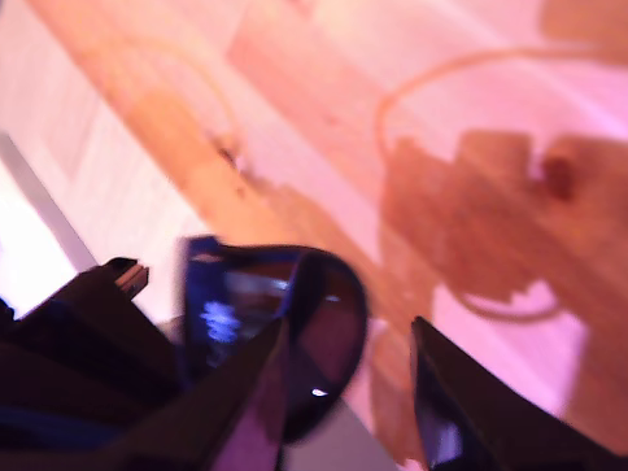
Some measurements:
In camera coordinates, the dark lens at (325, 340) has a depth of 144 millimeters.
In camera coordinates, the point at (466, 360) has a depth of 107 millimeters.
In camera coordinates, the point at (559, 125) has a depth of 212 millimeters.
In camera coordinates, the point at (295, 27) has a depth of 285 millimeters.
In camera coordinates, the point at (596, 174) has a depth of 206 millimeters.
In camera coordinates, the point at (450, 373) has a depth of 103 millimeters.
